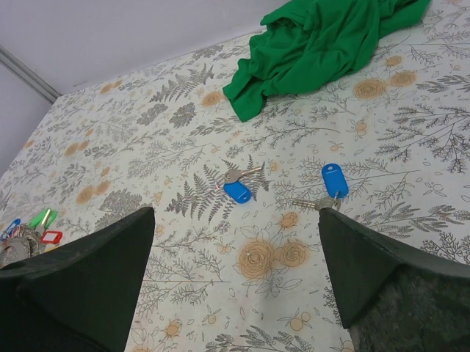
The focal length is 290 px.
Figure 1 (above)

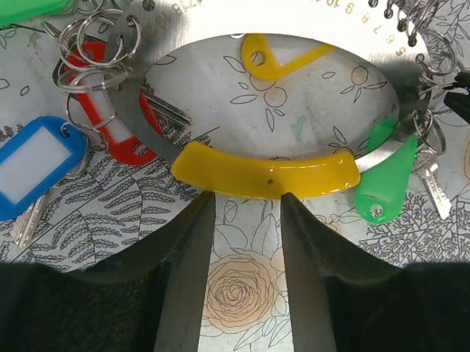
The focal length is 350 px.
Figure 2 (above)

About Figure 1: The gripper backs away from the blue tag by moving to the left.
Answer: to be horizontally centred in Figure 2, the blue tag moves right.
